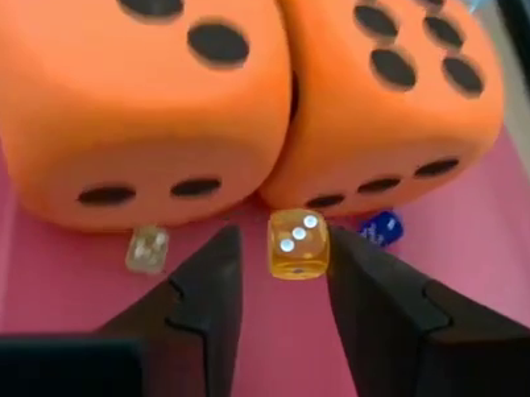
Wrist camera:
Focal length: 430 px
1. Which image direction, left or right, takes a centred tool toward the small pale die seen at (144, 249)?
left
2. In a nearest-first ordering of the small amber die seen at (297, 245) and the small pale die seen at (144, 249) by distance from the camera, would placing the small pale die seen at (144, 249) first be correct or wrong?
wrong
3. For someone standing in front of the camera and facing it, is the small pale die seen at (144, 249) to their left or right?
right
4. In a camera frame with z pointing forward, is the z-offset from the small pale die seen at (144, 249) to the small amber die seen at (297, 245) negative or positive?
negative
